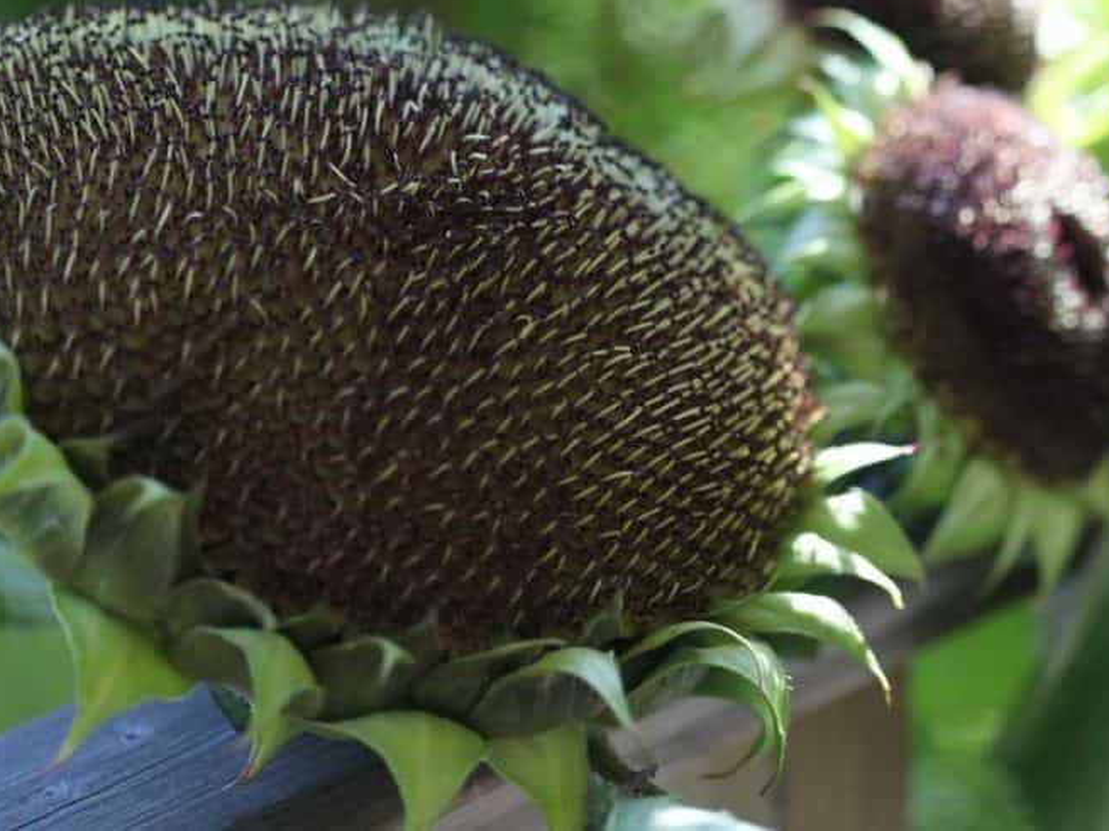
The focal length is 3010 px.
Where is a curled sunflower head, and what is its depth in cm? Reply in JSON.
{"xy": [964, 302], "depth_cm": 79.5}
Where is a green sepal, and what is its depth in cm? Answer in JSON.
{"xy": [109, 667], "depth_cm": 57.4}
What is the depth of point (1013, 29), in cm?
90.6
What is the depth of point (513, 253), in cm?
63.0
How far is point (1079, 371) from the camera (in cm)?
81.4
